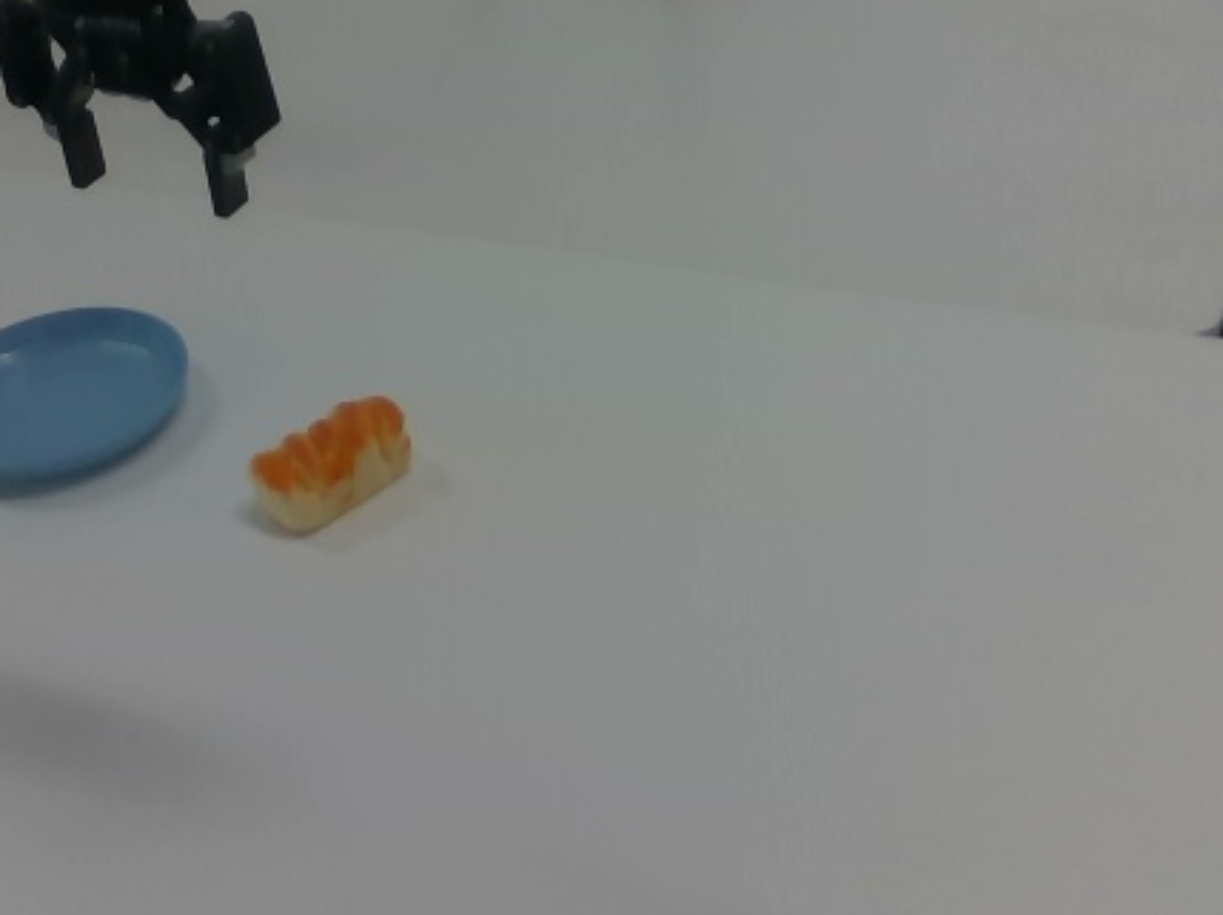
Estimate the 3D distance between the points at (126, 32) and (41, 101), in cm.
8.6
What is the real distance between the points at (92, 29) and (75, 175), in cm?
9.3
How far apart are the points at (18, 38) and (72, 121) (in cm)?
5.1
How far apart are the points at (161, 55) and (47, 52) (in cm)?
9.3
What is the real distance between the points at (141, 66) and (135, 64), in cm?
0.3
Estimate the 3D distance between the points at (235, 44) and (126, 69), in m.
0.057
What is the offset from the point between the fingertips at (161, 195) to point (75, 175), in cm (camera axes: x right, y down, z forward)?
-4.5, -1.1, 0.8
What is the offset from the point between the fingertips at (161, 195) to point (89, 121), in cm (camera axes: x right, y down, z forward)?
-3.8, -3.9, 0.7
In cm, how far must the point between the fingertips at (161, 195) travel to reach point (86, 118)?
5.6
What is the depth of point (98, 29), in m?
0.831
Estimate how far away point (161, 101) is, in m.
0.828
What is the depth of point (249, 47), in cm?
81.5
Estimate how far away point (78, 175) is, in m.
0.897
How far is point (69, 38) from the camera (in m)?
0.844
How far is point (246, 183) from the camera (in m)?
0.859
